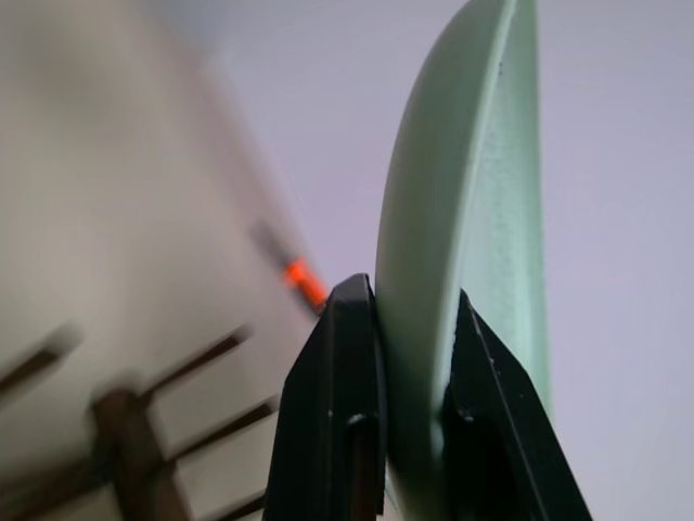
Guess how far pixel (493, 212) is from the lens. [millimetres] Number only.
196

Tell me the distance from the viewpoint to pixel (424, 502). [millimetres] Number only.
65

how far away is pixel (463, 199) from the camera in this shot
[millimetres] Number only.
64

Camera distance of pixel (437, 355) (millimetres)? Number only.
63

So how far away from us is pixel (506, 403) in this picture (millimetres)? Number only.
59

